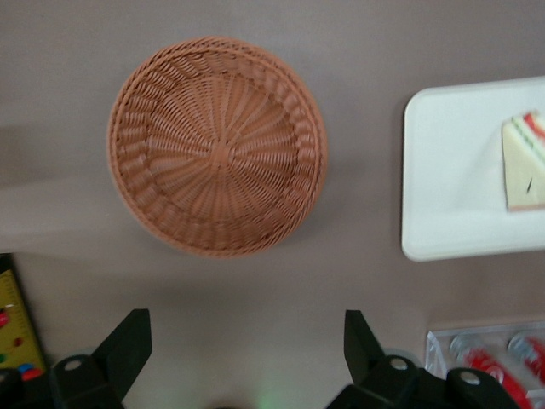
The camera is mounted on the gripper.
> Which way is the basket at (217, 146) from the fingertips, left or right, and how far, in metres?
Left by 0.069 metres
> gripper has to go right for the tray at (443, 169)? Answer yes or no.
Yes
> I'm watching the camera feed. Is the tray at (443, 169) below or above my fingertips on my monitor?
Above
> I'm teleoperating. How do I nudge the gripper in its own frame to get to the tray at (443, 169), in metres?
Right by 0.273 metres; up by 0.054 metres; forward by 0.354 metres
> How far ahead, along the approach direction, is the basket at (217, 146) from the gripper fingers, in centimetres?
~33.7 centimetres
